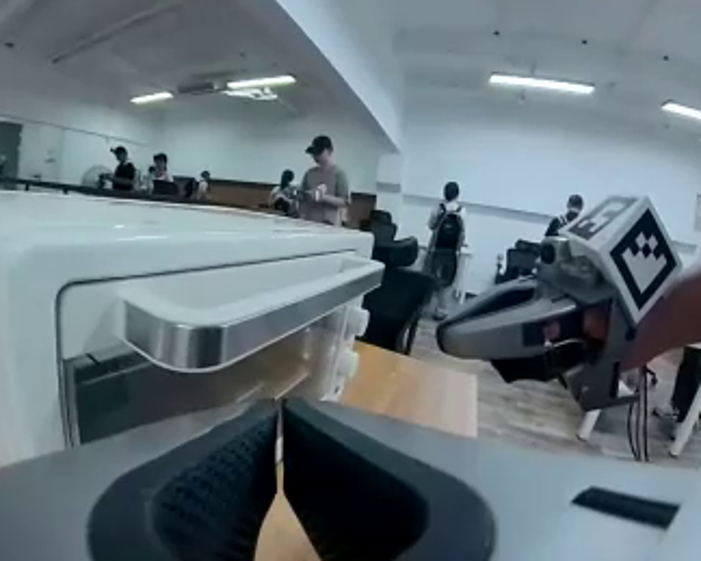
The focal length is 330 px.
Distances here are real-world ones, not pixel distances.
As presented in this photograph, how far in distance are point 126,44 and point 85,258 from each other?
18.590 ft

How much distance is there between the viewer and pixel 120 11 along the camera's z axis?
255.1 centimetres

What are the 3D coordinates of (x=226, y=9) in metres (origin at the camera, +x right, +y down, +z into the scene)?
(-1.289, -3.130, 2.824)

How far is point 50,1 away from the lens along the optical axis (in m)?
1.974

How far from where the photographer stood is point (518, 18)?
293.9 cm

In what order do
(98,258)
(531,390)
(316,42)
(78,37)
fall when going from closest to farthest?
(98,258) < (316,42) < (531,390) < (78,37)

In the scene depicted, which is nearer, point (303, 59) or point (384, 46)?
point (303, 59)

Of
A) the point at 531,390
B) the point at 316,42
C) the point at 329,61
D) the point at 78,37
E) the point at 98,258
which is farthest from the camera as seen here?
the point at 78,37

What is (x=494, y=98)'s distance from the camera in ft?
14.633

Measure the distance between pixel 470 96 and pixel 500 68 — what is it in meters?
0.676

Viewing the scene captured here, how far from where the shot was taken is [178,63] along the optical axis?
162.26 inches

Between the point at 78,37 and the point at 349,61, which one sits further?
the point at 78,37

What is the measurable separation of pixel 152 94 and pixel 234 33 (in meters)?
2.465

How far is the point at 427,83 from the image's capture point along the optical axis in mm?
4574

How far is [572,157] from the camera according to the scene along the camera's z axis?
14.382ft

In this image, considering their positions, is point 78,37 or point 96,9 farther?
point 78,37

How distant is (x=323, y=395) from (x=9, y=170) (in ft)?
20.067

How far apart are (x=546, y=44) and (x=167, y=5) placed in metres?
4.645

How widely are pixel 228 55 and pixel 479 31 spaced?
3.498m

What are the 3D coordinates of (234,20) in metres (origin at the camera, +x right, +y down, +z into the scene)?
(-1.261, -3.155, 3.052)

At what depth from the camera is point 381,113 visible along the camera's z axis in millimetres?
3654

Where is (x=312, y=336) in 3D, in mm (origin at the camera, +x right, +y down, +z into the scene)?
(-48, 74, 426)

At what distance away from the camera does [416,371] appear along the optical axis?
0.709 metres
